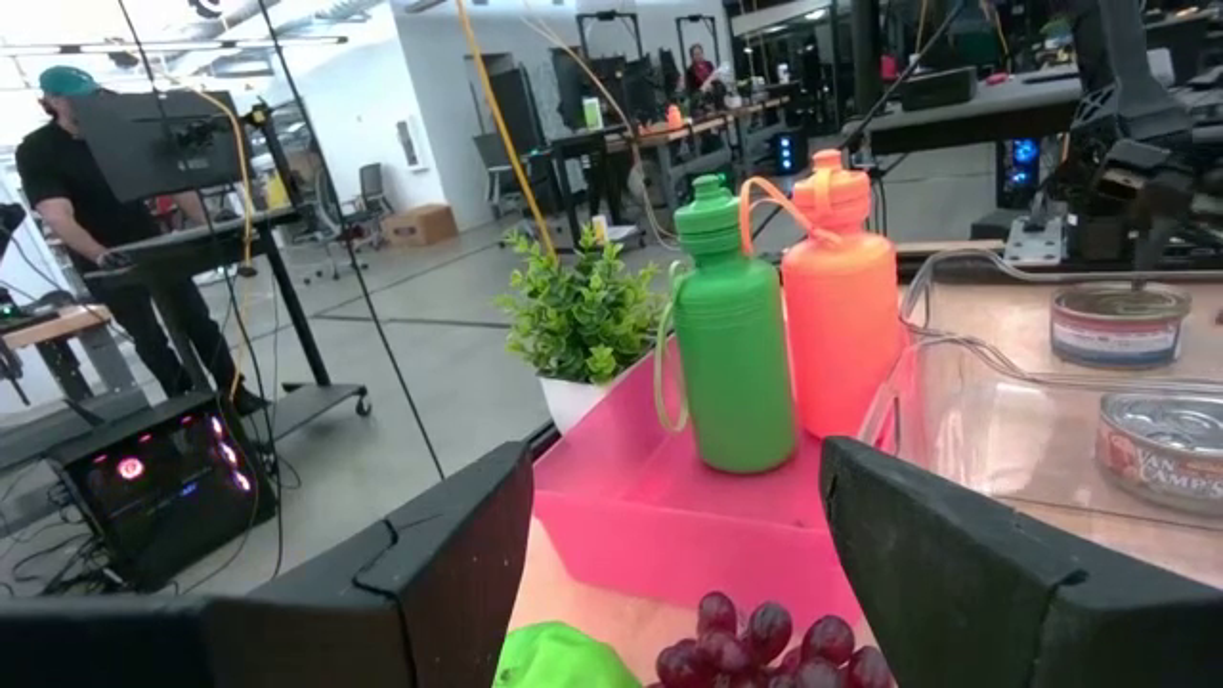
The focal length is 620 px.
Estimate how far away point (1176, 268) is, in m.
0.561
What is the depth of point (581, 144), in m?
3.747
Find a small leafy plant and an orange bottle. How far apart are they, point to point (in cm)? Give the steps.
Small leafy plant: at (583, 306), depth ≈ 44.6 cm
Orange bottle: at (837, 276), depth ≈ 38.2 cm
Difference across the image ≈ 16.1 cm
Depth difference = 44.6 − 38.2 = 6.4 cm
Total distance = √(difference across the image² + depth difference²) = √(16.1² + 6.4²) = 17.3 cm
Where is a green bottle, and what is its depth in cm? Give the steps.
Pixel: (723, 308)
Opposite edges: (678, 330), (780, 318)
Size in pixels = √((780 − 678)² + (330 − 318)²) = 103 px
Real size ≈ 6.4 cm
Depth = focal length × real size / size in pixels = 620 × 6.4 / 103 = 38.5 cm
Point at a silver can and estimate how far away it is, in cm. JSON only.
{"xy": [1160, 430], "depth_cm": 33.3}
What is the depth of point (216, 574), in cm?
189.7
